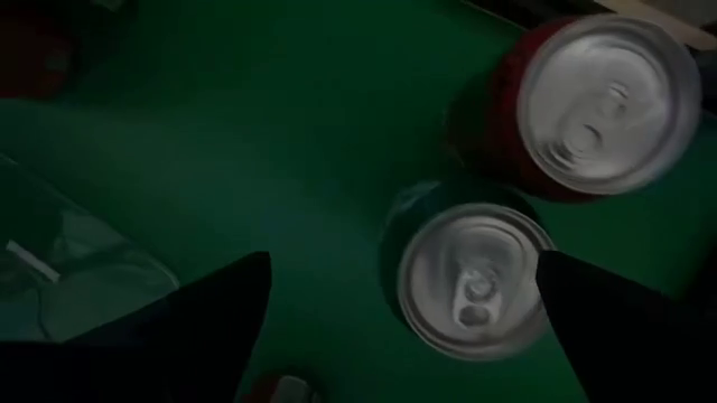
how much up/down does the arm need to go, in the gripper's own frame, to face the red can at <586, 132> straight on
Roughly is fine.
Up by 4 centimetres.
hmm, the red can at <586, 132>... left of my hand or right?
Right.
Would the hand remain short of the green can at <464, 242> following a 5 centimetres forward move along its axis?
No.
With 4 centimetres more along my pointing direction, would I still be short of the red can at <586, 132>?
No.
hmm, the green can at <464, 242>... left of my hand or right?
Right.
